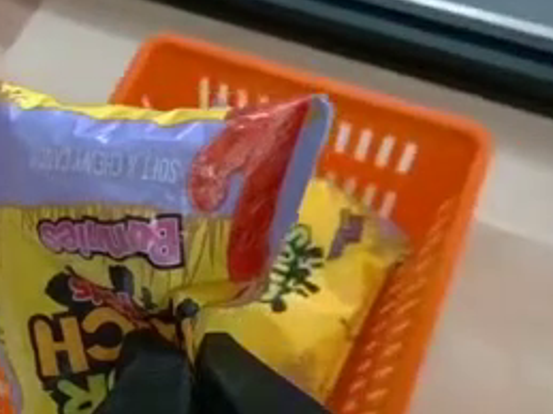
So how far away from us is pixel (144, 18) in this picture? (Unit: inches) I'd say 12.1 inches.
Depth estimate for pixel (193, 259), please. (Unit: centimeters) 9.6 centimeters or so.
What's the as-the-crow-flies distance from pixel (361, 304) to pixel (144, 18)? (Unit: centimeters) Roughly 16.4 centimeters in a straight line.
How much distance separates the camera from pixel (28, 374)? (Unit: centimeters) Looks like 10.6 centimeters.
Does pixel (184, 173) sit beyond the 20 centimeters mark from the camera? no
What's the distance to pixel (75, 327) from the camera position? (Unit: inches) 4.0 inches from the camera.
